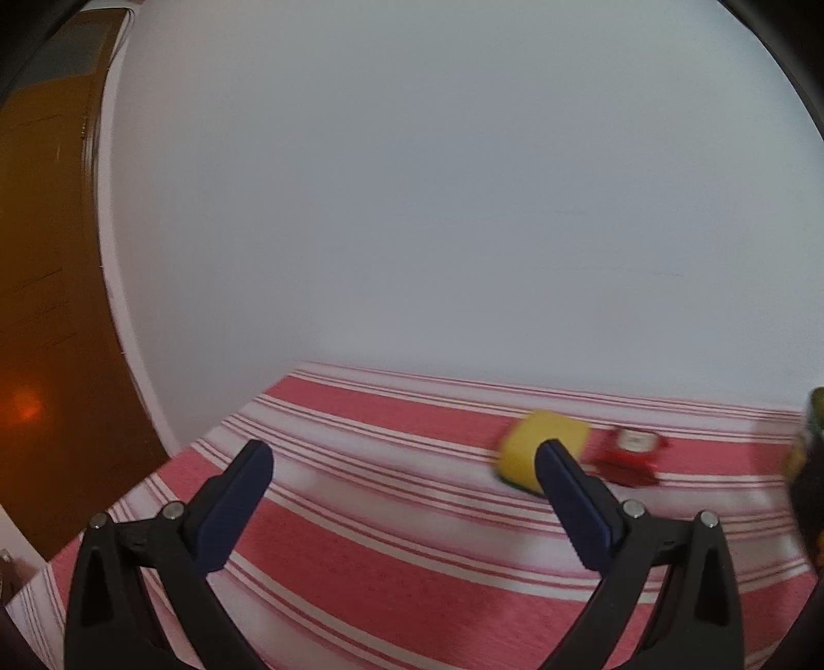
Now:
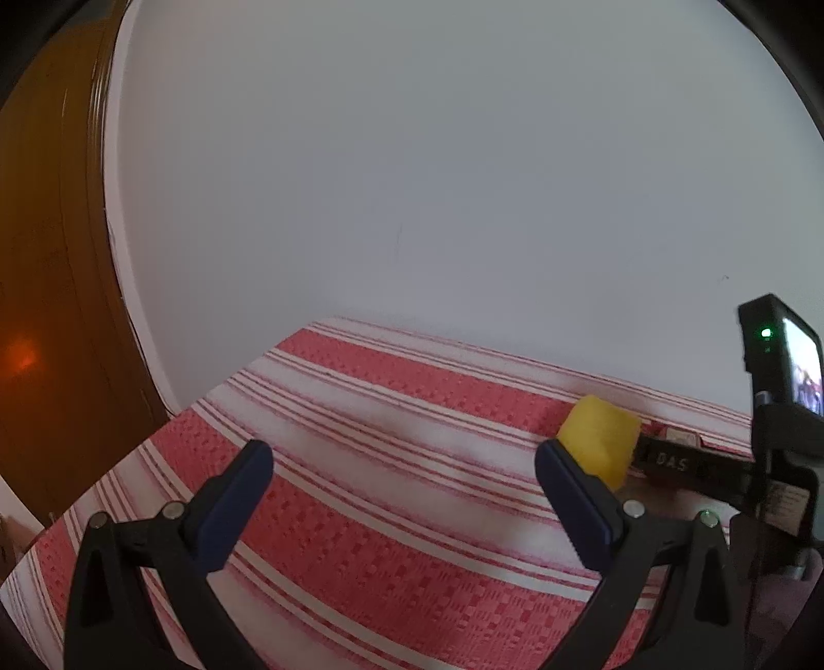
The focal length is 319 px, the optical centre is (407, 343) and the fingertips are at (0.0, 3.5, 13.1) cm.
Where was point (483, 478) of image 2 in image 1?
[465, 496]
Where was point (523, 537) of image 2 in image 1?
[514, 547]
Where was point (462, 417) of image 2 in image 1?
[428, 441]
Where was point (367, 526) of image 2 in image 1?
[365, 546]
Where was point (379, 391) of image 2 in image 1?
[357, 425]
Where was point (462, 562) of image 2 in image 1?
[457, 573]
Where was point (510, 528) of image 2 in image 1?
[500, 540]
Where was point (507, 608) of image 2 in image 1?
[504, 613]
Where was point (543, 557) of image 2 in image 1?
[535, 564]
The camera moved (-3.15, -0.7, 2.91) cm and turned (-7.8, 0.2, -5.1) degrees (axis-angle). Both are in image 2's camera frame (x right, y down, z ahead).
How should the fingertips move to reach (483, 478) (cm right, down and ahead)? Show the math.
Same point in image 1: (465, 496)
Lens distortion: too large to triangulate
Depth ≈ 24.7 cm
Right of the camera ≈ 6.4 cm
Down from the camera ≈ 11.4 cm
From the fingertips = (right, down, depth) - fingertips = (6.4, 11.4, 24.7) - (0.0, 3.5, 13.1) = (6.4, 7.9, 11.6) cm
Between the fingers? no
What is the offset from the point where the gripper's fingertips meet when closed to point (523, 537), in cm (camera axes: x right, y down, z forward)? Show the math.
Same point in image 1: (514, 547)
Lens distortion: too large to triangulate
Depth ≈ 19.5 cm
Right of the camera ≈ 8.7 cm
Down from the camera ≈ 14.5 cm
From the fingertips = (right, down, depth) - fingertips = (8.7, 14.5, 19.5) - (0.0, 3.5, 13.1) = (8.7, 11.0, 6.4) cm
Between the fingers? no
